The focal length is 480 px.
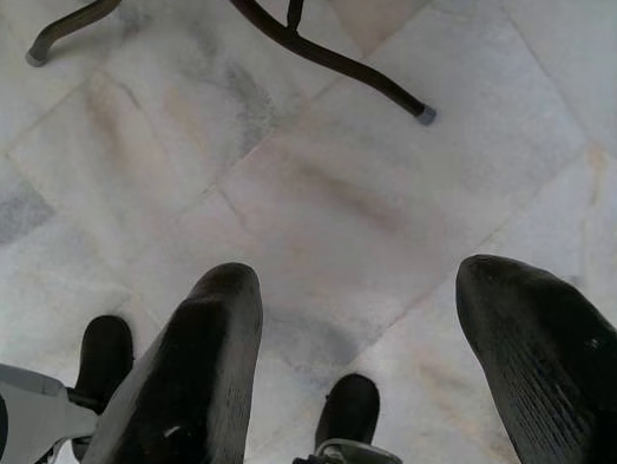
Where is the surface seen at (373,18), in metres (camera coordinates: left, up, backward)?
(-0.099, 0.325, -0.735)

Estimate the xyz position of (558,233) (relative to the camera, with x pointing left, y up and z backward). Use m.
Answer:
(-0.349, -0.002, -0.663)

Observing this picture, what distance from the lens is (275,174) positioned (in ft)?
2.282

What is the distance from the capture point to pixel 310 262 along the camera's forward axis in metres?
0.671

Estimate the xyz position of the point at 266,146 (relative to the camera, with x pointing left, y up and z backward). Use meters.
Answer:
(0.062, 0.124, -0.704)

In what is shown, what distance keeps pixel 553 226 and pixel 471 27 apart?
1.052ft

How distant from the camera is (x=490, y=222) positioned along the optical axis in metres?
0.668

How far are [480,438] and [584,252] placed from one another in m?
0.291

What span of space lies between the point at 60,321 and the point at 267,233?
31.8 cm

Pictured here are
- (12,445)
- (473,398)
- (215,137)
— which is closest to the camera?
(12,445)

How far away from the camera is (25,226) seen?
27.81 inches

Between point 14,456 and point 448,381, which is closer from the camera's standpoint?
point 14,456

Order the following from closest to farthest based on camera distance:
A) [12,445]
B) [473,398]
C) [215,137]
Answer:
[12,445] → [473,398] → [215,137]

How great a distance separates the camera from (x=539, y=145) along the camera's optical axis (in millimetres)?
686

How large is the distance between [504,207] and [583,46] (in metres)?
0.278

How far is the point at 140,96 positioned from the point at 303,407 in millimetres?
517

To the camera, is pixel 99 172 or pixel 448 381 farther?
pixel 99 172

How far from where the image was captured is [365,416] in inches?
24.41

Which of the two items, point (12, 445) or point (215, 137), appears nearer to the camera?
point (12, 445)

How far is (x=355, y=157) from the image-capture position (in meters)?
0.694

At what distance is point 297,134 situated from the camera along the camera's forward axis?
2.312ft

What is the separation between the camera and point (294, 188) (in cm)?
69.0

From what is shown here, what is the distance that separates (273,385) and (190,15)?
0.574m
